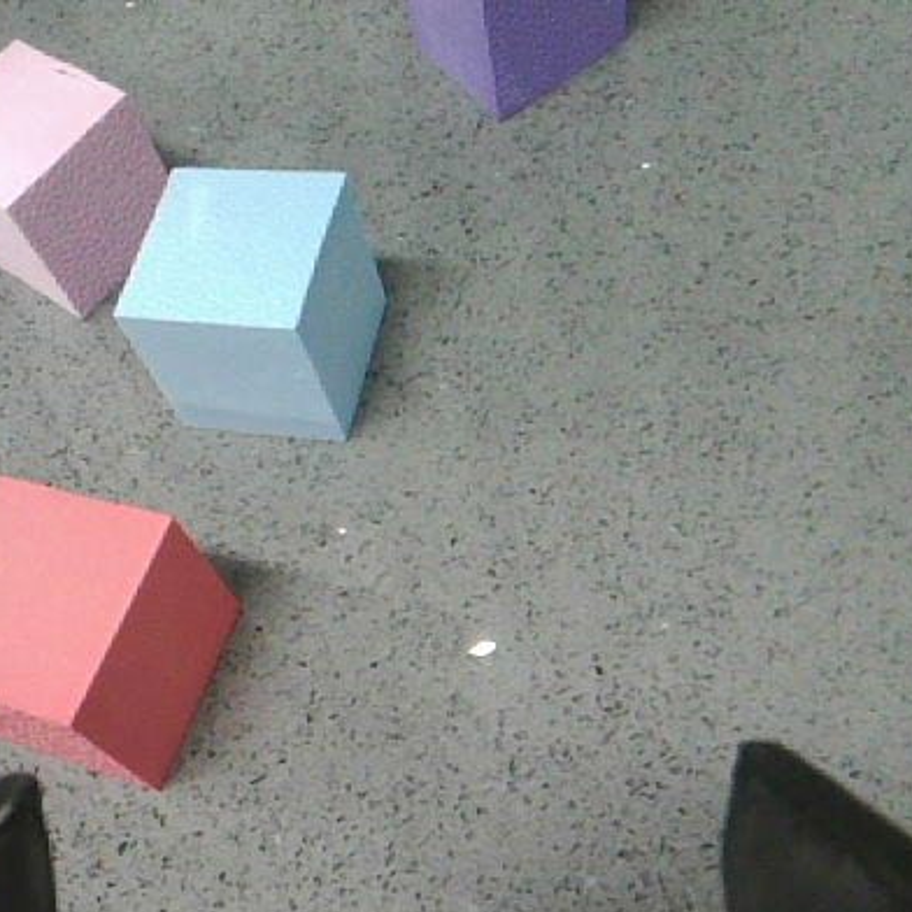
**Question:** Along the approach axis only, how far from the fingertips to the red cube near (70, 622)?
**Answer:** about 17.3 cm

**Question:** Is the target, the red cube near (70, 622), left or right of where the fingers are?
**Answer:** left

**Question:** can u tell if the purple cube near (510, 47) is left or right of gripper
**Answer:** right

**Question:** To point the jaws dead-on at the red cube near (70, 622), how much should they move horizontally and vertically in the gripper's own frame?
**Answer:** left by 8.4 cm, down by 5.6 cm

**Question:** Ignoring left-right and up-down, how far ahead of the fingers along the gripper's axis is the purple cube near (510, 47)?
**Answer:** about 34.9 cm

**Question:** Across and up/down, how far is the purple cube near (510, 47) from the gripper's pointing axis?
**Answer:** right by 4.2 cm, up by 8.8 cm

